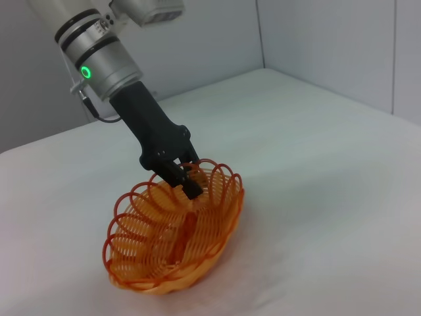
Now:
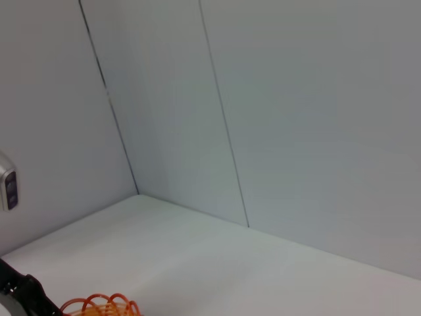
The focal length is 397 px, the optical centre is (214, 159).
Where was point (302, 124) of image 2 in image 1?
out of view
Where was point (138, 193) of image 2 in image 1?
[264, 66]
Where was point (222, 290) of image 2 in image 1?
[357, 173]
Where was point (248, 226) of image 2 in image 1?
[392, 114]
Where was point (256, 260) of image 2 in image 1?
[399, 150]
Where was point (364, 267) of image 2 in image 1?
out of view
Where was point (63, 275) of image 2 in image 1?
[192, 133]
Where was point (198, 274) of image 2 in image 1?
[330, 153]
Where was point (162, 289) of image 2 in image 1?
[290, 161]
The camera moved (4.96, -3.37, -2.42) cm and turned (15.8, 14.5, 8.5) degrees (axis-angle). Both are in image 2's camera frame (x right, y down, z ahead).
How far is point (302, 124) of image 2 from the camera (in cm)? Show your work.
In image 1: out of view, so can't triangulate
Depth ≈ 49.4 cm
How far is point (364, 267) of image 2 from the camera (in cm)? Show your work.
In image 1: out of view, so can't triangulate
Depth ≈ 50.2 cm
